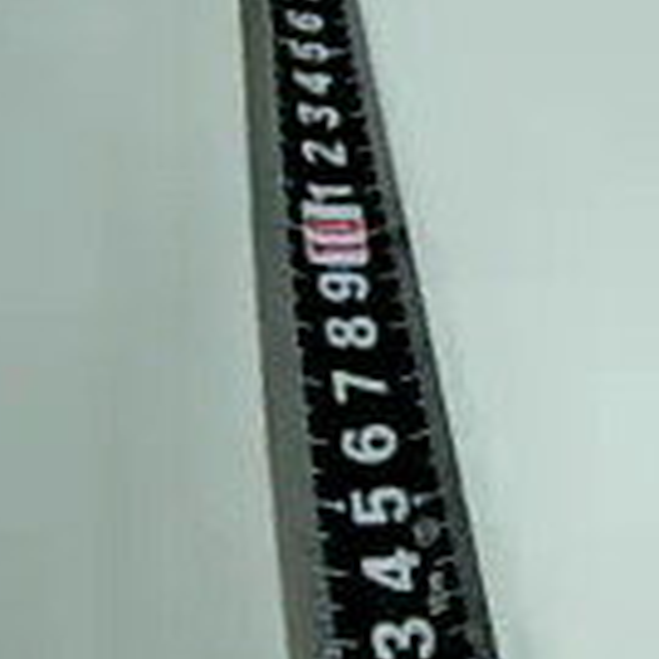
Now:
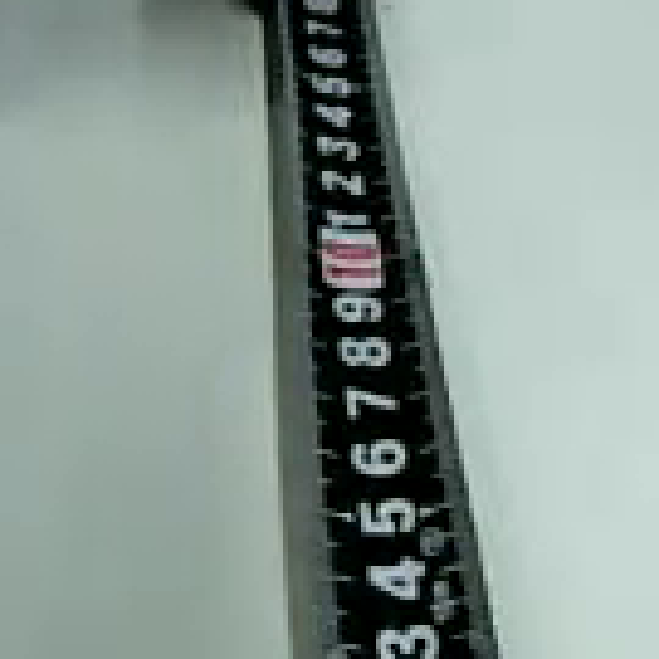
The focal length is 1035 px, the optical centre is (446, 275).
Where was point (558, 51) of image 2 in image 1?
out of view
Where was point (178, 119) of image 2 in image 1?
out of view
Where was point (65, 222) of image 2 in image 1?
[56, 50]
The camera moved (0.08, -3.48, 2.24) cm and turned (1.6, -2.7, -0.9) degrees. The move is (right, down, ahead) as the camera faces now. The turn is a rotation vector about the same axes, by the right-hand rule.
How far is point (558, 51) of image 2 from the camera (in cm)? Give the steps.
In image 1: out of view, so can't triangulate
Depth by eye ≈ 22.4 cm
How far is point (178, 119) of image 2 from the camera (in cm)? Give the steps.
In image 1: out of view, so can't triangulate
Depth by eye ≈ 21.7 cm
